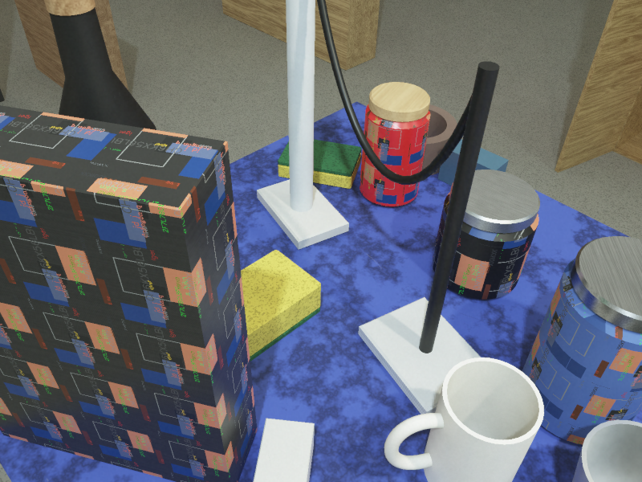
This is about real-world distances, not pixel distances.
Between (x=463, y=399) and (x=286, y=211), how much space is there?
11.79 inches

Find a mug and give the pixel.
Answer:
(485, 411)

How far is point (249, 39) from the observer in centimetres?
254.6

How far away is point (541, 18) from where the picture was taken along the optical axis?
278.6cm

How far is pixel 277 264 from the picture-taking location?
555 millimetres

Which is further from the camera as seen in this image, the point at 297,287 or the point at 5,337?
the point at 297,287

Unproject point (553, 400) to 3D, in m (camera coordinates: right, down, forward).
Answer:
(0.178, 0.122, 0.448)

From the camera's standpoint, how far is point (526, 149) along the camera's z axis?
194.0cm

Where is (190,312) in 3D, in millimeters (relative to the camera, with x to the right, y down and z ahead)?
(-66, 36, 293)

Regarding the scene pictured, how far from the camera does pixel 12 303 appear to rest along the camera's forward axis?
32.9cm

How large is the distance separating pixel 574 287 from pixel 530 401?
83mm

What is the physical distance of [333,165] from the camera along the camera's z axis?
703 millimetres

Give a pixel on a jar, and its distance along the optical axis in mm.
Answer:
[492,234], 522 mm

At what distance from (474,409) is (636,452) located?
0.365 feet

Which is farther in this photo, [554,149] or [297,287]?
[554,149]

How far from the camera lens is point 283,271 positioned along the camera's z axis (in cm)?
54.8

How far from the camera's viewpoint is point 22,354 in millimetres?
366

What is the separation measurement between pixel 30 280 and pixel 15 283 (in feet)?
0.038

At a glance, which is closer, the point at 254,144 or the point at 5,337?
the point at 5,337
